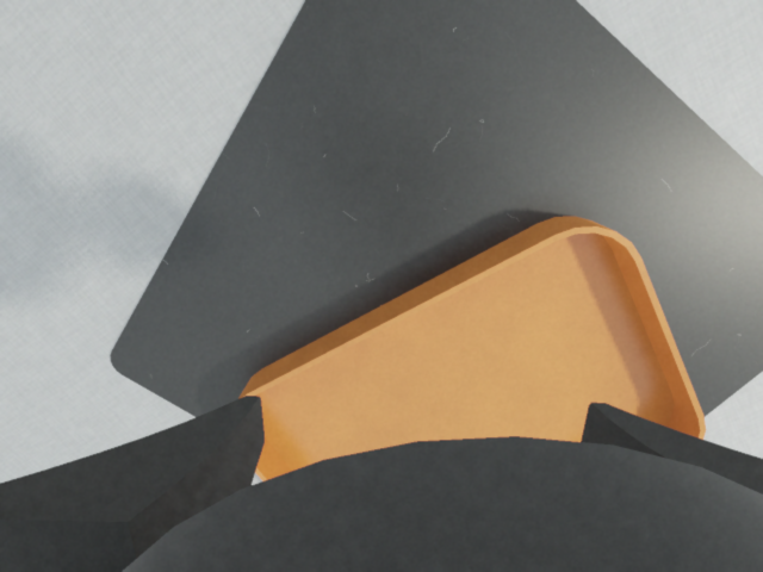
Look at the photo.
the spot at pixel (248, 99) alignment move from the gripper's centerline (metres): left 0.073 / up 0.081
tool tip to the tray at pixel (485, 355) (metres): 0.139
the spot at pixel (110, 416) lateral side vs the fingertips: left
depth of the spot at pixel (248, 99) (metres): 0.190
